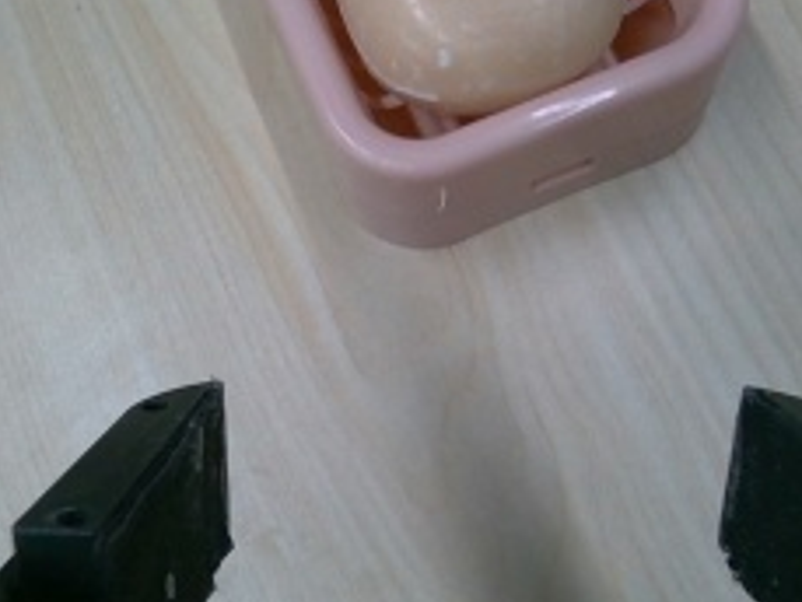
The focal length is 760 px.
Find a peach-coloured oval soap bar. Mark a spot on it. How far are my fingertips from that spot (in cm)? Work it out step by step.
Where the fingertips would meet: pixel (461, 432), depth ≈ 11.2 cm
Peach-coloured oval soap bar: pixel (478, 29), depth ≈ 13.1 cm
Forward = object depth − fingertip depth = 13.1 − 11.2 = 1.9 cm
Right of the fingertips ≈ 0.5 cm
Down from the fingertips ≈ -6.8 cm
Distance = √(forward² + right² + down²) = √(1.9² + 0.5² + (-6.8)²) = 7.1 cm
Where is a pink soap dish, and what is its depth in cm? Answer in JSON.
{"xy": [436, 173], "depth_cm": 13.6}
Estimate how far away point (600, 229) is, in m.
0.17
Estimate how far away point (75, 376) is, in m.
0.17
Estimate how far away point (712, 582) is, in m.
0.15
